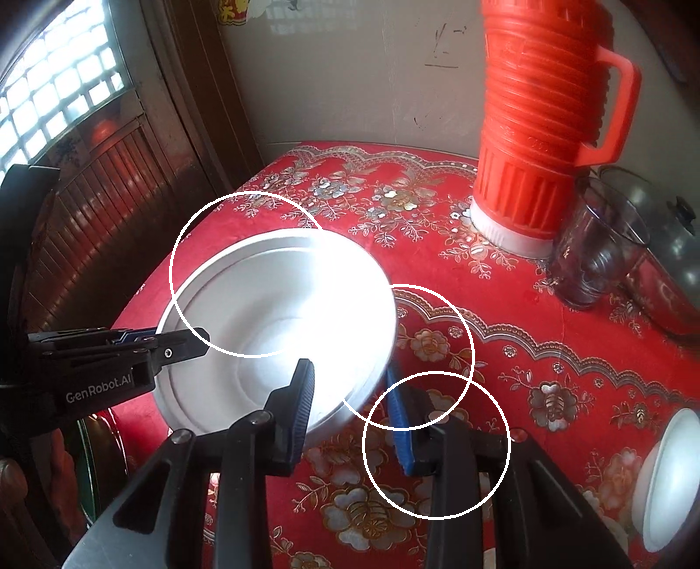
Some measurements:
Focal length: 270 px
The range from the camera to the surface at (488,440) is 67 mm.
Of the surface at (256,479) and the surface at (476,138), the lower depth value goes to the surface at (256,479).
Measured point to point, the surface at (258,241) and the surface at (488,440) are 175 mm apart.
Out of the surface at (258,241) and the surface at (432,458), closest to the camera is the surface at (432,458).
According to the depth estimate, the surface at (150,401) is 204 mm from the camera.
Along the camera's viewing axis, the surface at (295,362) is 172 mm out.
